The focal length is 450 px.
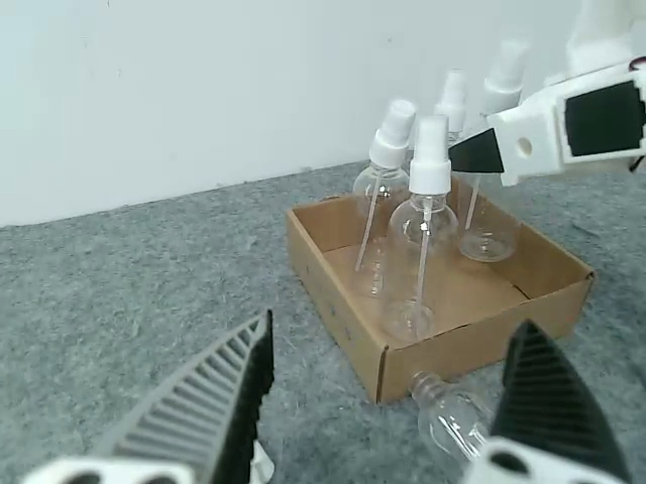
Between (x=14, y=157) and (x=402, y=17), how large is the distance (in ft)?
1.381

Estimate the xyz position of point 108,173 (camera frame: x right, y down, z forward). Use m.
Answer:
(-0.227, -0.076, 0.486)

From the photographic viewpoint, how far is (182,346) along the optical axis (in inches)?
14.24

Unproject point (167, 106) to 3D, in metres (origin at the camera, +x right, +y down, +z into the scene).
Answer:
(-0.157, -0.141, 0.462)

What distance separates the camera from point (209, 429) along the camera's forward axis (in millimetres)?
83

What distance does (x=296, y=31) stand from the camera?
0.465 meters

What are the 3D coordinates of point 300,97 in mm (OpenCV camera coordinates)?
(-24, -166, 510)

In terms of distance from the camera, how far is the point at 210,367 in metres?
0.098

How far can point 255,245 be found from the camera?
1.461 ft

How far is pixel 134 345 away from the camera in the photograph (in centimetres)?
36.3

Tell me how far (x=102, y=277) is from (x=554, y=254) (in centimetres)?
38.9

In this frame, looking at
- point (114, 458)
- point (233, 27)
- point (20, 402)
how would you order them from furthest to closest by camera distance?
point (233, 27) → point (20, 402) → point (114, 458)

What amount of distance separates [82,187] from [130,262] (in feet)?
0.393

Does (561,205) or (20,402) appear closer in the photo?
(20,402)

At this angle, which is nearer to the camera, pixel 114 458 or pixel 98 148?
pixel 114 458

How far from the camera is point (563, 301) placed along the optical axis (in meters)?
0.326

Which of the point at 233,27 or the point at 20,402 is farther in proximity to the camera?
the point at 233,27

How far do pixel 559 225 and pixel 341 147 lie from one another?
10.34 inches

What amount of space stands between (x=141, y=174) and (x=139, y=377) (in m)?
0.245

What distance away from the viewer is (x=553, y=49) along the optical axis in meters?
0.592

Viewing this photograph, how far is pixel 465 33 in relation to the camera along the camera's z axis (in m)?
0.534

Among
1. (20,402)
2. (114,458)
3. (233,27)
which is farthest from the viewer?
(233,27)

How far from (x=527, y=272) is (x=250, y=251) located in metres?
0.250
